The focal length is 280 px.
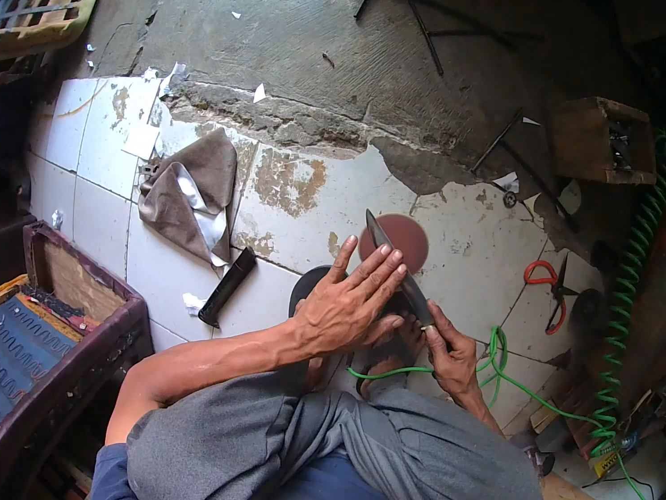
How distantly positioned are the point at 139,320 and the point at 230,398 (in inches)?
19.28

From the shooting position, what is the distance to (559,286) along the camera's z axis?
17.71 inches

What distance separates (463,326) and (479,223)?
0.219 m

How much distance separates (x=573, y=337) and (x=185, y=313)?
3.204 ft

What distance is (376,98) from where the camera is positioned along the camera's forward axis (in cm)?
42.2

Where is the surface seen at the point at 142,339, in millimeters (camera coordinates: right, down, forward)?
(-505, 232, 568)

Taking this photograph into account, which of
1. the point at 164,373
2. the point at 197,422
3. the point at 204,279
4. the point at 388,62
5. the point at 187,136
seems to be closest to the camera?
the point at 197,422

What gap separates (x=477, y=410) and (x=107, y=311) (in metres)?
0.906

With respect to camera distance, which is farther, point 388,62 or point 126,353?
point 126,353

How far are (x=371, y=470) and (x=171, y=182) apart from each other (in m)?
0.585

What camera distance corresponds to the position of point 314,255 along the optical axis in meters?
0.501

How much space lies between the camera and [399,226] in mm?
356

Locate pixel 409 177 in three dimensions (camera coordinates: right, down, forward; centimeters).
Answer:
(12.9, -12.4, 44.5)

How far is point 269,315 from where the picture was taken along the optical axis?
0.550 meters

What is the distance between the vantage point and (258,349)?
1.015 feet

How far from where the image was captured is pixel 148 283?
56.9cm

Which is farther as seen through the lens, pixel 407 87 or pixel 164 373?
pixel 407 87

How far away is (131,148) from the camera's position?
47.9cm

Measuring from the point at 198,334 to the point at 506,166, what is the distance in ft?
2.485

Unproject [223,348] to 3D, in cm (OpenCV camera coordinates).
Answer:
(-13.4, 11.9, 30.0)

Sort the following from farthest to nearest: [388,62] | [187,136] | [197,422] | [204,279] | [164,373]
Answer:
[204,279]
[187,136]
[388,62]
[164,373]
[197,422]

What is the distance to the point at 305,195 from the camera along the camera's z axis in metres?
0.474

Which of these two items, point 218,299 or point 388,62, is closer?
point 388,62
